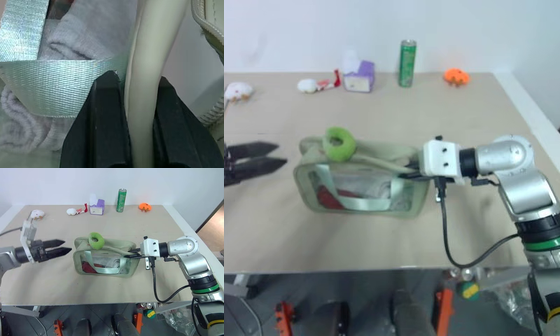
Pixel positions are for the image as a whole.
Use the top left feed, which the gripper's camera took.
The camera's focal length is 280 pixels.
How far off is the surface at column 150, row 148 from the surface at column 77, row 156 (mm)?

18 millimeters

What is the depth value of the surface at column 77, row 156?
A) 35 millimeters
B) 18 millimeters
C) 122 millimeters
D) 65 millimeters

D) 65 millimeters

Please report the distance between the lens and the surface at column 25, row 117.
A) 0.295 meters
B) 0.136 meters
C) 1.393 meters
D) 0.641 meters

B) 0.136 meters

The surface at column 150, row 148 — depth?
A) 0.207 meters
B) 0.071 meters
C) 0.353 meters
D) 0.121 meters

B) 0.071 meters

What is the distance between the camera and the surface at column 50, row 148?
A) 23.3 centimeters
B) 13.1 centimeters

B) 13.1 centimeters

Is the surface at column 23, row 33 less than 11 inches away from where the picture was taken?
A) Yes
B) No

A) Yes

